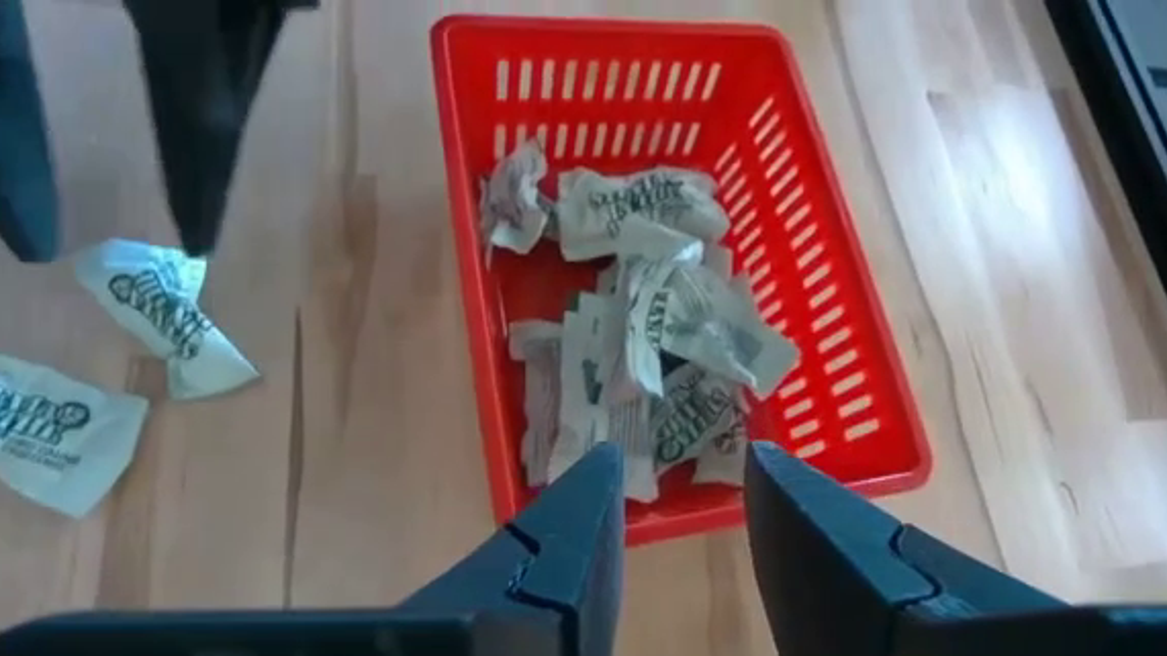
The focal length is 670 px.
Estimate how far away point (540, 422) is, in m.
0.20
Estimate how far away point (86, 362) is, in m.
0.19
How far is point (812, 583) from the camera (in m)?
0.08
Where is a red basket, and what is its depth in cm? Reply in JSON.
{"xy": [636, 95], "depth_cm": 22.2}
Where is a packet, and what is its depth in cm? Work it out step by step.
Location: (142, 278)
Endpoints: (118, 240), (235, 387)
Span in pixels = sqrt((235 - 118)^2 + (387 - 240)^2) = 188 px
Actual span ≈ 5.3 cm
Depth = focal length * actual span / span in pixels = 670 * 5.3 / 188 = 18.9 cm
